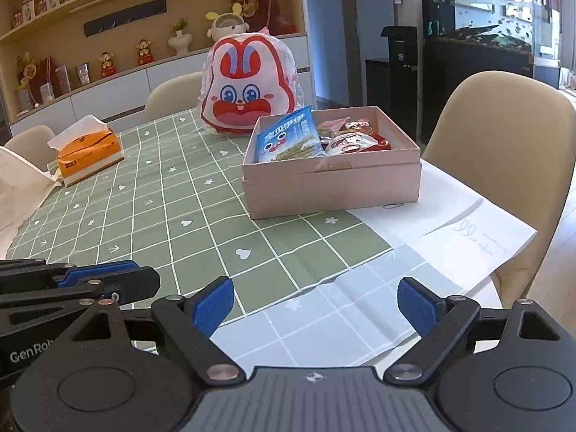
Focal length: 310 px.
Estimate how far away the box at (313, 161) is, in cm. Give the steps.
True size ≈ 19.5 cm
Edges: (242, 169), (420, 150)
Size in the image = √((420 - 242)² + (169 - 150)²) = 179 px
Distance = focal length · true size / size in the image = 310 · 19.5 / 179 = 33.8 cm
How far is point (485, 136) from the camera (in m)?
0.636
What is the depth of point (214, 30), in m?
1.377
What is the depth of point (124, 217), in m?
0.390
